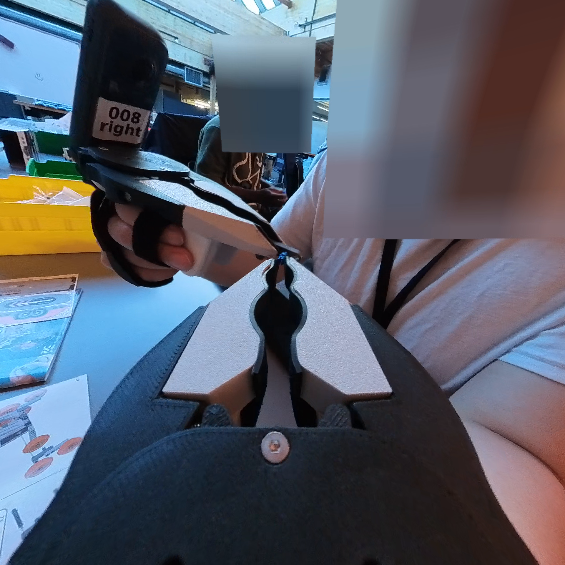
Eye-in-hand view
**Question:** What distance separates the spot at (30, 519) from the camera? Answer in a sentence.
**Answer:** The camera is separated from the spot at (30, 519) by 17.3 cm.

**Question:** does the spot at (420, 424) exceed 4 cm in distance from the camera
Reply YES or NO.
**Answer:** YES

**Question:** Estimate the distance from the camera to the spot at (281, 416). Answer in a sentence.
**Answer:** The spot at (281, 416) lies at roughly 28.2 cm from the camera.

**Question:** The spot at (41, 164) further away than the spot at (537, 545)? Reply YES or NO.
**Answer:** YES

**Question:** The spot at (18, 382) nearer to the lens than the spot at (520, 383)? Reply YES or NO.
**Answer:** NO

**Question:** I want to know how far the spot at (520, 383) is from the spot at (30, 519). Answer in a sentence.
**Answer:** The spot at (520, 383) and the spot at (30, 519) sit about 40.4 cm from each other.

